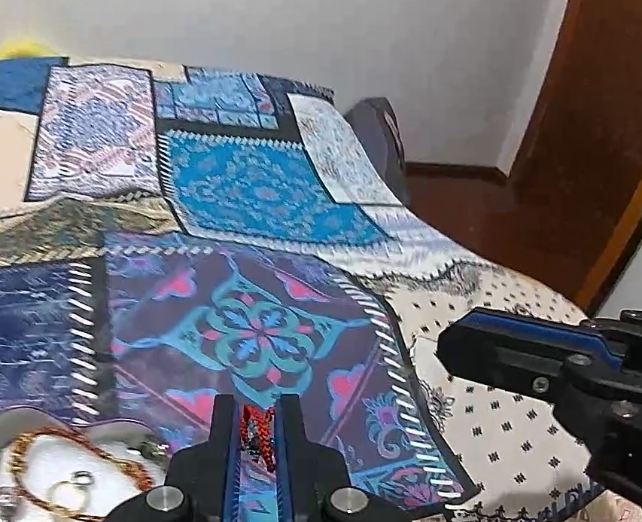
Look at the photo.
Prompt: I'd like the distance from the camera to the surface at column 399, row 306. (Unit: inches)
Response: About 13.7 in from the camera.

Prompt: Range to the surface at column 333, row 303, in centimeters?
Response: The camera is 33.7 cm from the surface at column 333, row 303.

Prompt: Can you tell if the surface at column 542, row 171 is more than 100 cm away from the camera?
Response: yes

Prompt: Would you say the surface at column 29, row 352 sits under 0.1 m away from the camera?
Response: no

